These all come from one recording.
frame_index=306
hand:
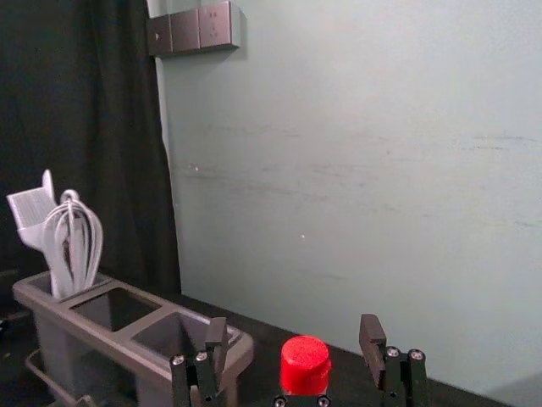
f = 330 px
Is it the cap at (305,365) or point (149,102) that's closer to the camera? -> the cap at (305,365)
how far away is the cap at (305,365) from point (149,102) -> about 85.0 cm
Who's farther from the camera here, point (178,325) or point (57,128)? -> point (57,128)
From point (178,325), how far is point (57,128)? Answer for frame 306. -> about 72.7 cm
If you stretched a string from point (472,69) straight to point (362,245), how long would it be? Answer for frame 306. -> about 38.9 cm
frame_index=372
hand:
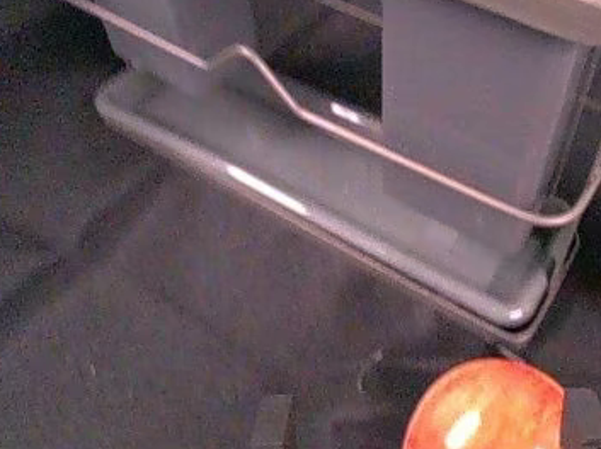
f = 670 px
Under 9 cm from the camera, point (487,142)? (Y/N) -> N
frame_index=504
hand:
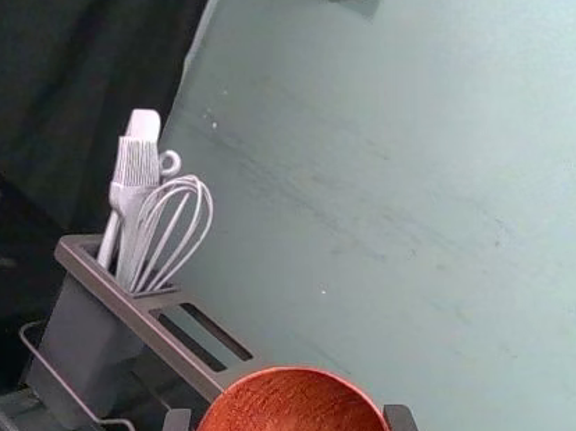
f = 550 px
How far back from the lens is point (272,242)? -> about 93.2 cm
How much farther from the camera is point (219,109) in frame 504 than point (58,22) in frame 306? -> 23.2 cm
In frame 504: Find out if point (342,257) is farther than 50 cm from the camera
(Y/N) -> Y
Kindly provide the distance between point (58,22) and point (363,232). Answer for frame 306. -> about 81.9 cm
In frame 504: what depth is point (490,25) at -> about 78.0 cm
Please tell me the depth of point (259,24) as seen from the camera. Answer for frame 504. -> about 92.7 cm
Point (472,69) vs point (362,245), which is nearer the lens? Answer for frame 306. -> point (472,69)
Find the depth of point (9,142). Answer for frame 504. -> about 88.2 cm
